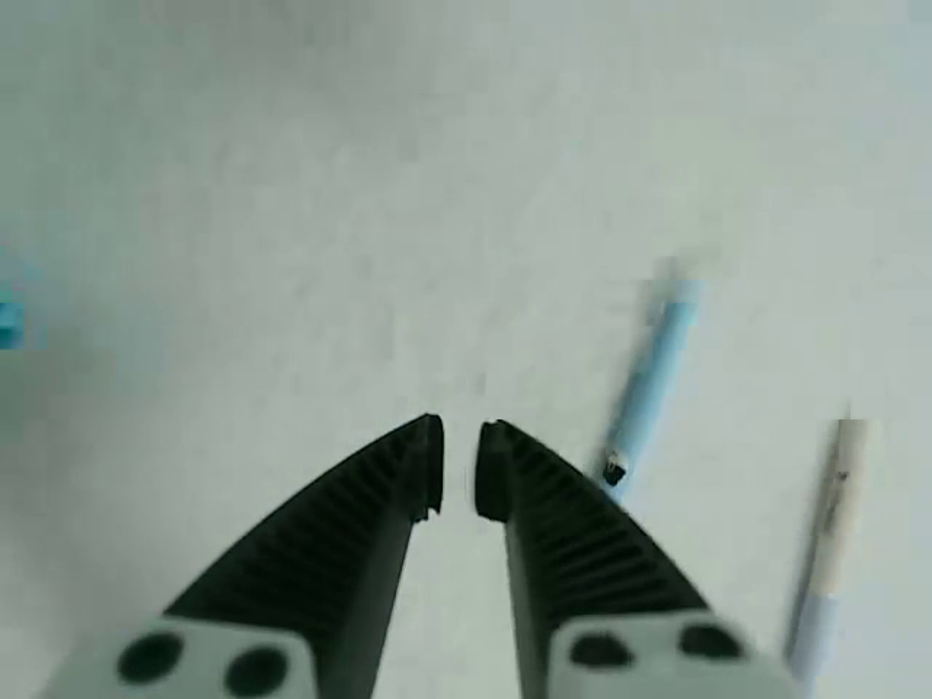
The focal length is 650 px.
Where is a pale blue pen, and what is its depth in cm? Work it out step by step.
Location: (650, 380)
Opposite edges: (629, 380), (665, 394)
Size in pixels = sqrt((665 - 629)**2 + (394 - 380)**2) = 39 px
True size ~ 1.5 cm
Distance from the camera = focal length * true size / size in pixels = 650 * 1.5 / 39 = 25.0 cm
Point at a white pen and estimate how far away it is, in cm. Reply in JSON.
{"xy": [830, 540], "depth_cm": 27.8}
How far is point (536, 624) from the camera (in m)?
0.084
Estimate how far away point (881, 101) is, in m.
0.258
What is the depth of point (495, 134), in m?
0.241
